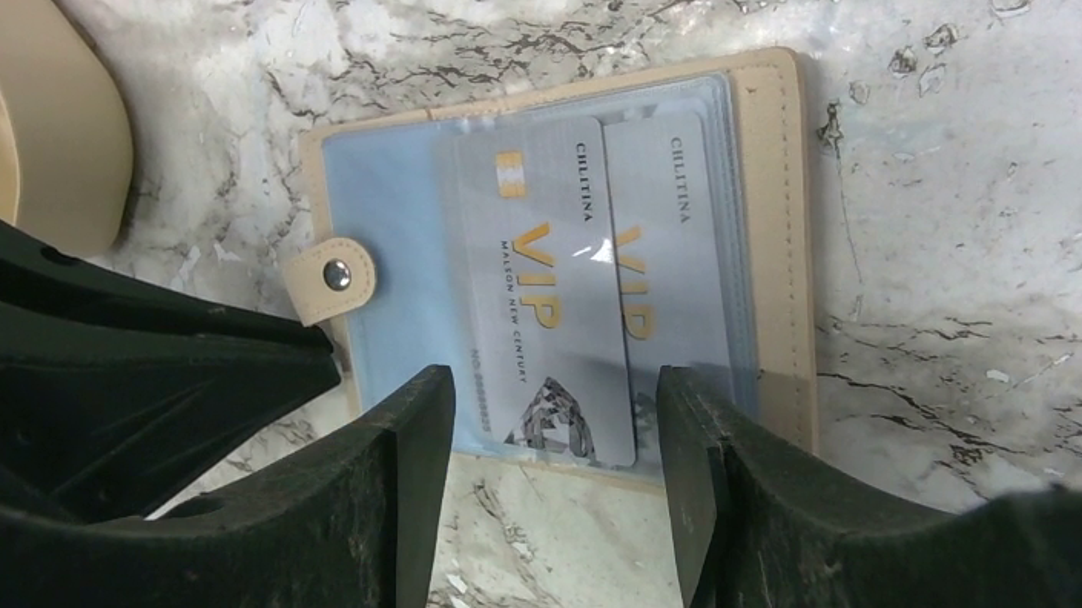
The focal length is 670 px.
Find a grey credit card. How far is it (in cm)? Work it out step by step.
Location: (536, 238)
Endpoints: (521, 126), (554, 451)
Size in the image = sqrt((554 - 521)^2 + (451 - 126)^2) = 327 px
Actual size: about 8.7 cm
Depth = focal length * actual size / size in the image = 670 * 8.7 / 327 = 17.8 cm
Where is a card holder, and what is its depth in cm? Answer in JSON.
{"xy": [762, 122], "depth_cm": 13.5}
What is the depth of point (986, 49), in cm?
11.7
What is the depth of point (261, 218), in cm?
24.1
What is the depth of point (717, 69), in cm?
13.9
